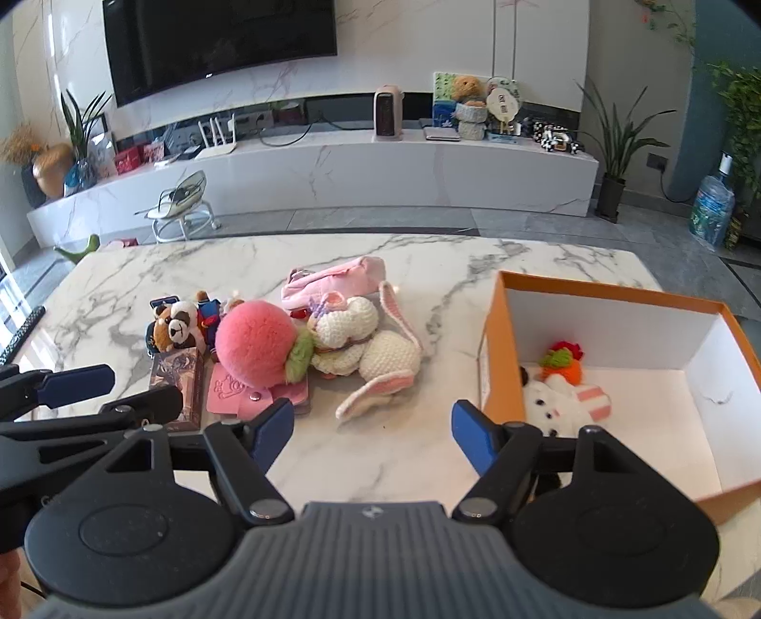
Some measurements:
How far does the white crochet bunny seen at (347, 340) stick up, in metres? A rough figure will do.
0.08
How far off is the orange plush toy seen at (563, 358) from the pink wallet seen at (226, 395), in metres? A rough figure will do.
0.32
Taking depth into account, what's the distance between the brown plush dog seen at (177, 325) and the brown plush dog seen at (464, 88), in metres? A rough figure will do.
1.52
